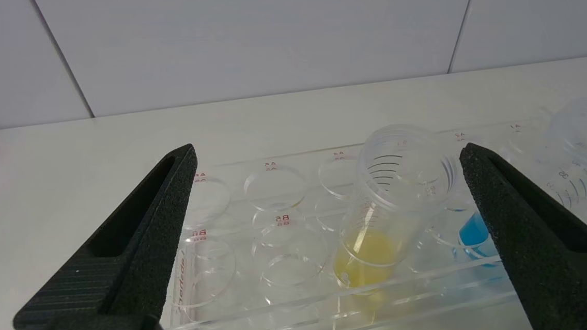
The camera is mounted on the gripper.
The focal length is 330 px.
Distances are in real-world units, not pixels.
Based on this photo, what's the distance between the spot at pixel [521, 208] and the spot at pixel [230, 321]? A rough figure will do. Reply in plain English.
Estimated: 16 centimetres.

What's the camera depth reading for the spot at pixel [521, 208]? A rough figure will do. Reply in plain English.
That's 8 centimetres.

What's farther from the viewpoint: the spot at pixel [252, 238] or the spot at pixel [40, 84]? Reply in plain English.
The spot at pixel [40, 84], by depth.

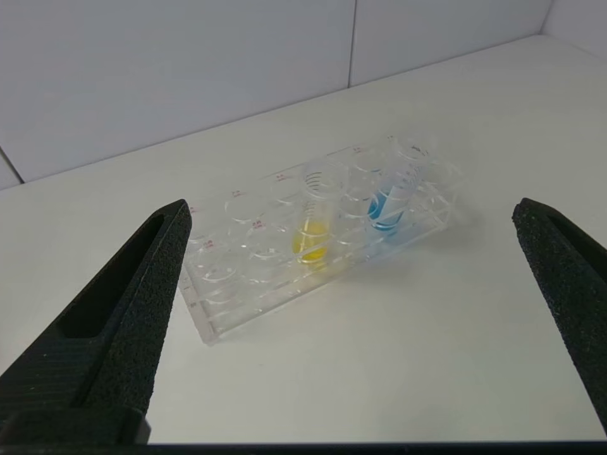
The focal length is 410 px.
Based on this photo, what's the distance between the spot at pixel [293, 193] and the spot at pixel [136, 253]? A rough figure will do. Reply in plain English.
Estimated: 33 centimetres.

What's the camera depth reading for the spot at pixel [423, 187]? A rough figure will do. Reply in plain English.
That's 43 centimetres.

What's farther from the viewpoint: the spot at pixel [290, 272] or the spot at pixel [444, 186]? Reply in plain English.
The spot at pixel [444, 186], by depth.

